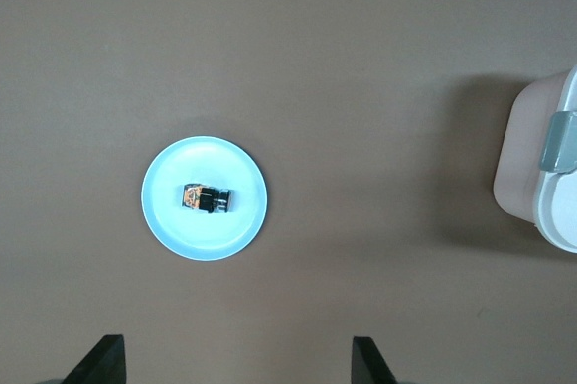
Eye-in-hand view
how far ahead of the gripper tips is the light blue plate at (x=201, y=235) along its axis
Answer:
About 42.9 cm.
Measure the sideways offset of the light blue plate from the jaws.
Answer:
Left 8.5 cm.
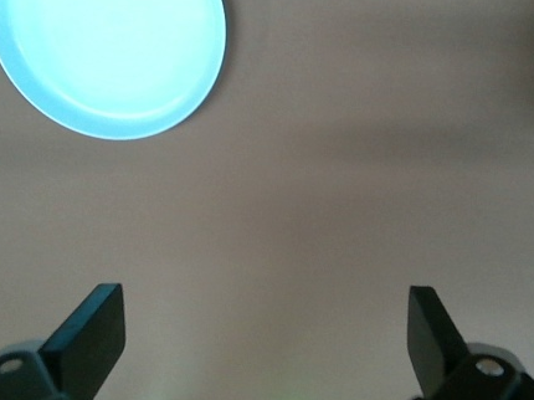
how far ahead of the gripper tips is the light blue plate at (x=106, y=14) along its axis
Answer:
About 23.0 cm.
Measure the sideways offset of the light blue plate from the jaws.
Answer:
Left 14.1 cm.
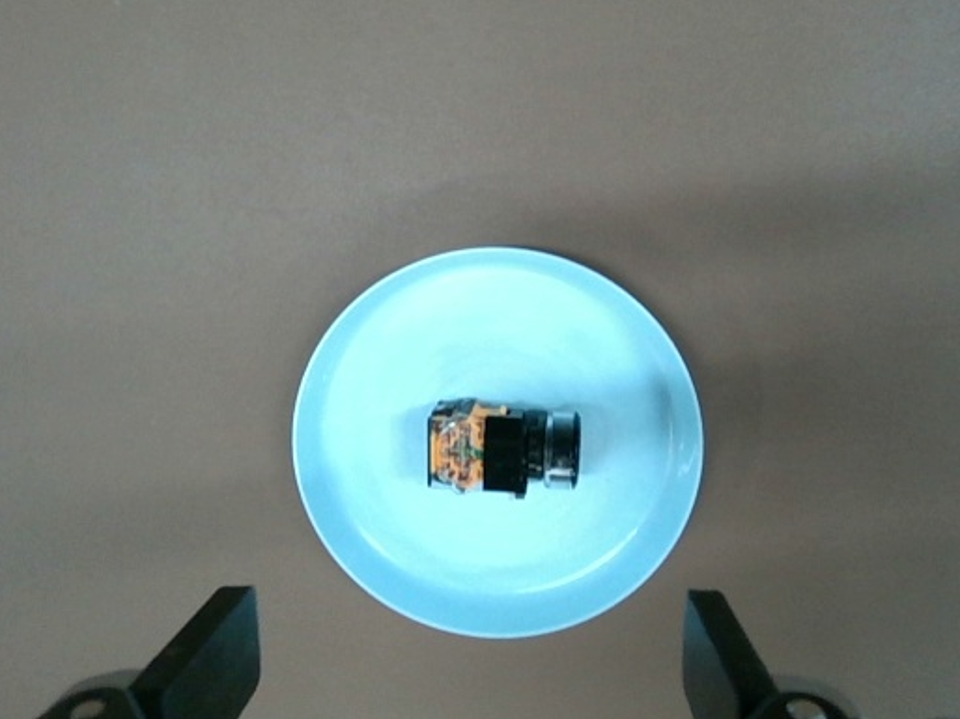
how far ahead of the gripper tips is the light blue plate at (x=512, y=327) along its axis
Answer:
About 17.1 cm.
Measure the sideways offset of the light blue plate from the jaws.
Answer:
Right 0.9 cm.
